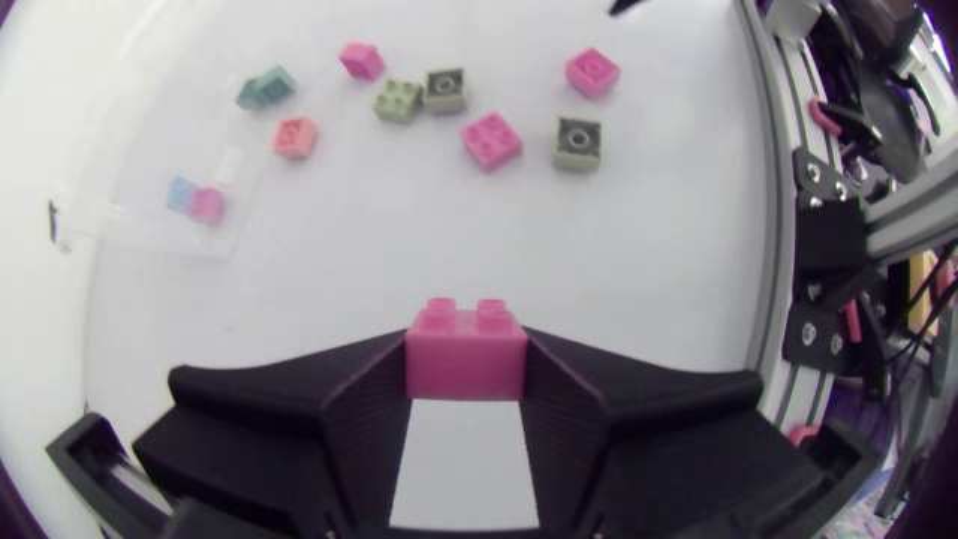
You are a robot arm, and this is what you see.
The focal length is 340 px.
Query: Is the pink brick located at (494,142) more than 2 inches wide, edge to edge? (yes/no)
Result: No
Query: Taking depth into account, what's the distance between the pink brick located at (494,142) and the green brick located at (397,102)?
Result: 3.4 inches
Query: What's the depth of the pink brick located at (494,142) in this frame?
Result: 8.7 inches
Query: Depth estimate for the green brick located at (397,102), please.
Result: 9.6 inches
